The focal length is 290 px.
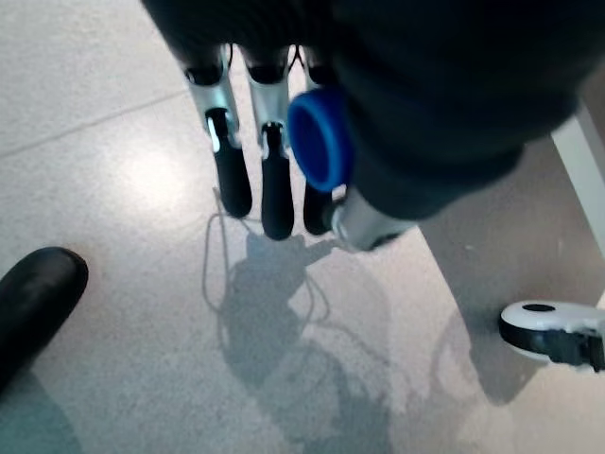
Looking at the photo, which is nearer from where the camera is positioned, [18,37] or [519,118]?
[519,118]

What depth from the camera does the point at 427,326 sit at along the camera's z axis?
46.7cm

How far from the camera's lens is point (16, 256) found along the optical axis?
0.999ft

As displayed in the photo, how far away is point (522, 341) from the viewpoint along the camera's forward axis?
44.0cm

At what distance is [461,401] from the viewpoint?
0.475 metres

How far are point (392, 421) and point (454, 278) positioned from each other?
24.0cm

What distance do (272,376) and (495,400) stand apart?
384mm

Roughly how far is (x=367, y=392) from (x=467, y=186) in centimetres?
40.7

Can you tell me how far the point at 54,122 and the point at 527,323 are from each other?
0.664m

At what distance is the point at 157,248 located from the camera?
354mm

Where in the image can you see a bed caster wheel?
(553, 333)

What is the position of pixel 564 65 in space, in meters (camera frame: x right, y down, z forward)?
(0.054, -0.037, 0.062)

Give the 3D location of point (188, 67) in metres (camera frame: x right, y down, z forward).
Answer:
(-0.038, -0.057, 0.096)

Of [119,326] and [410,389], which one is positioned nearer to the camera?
[119,326]

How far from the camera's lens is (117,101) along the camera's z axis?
13.76 inches

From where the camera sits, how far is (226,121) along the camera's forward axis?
0.389ft

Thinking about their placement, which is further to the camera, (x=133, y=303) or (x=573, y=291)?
(x=573, y=291)

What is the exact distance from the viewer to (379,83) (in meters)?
0.066
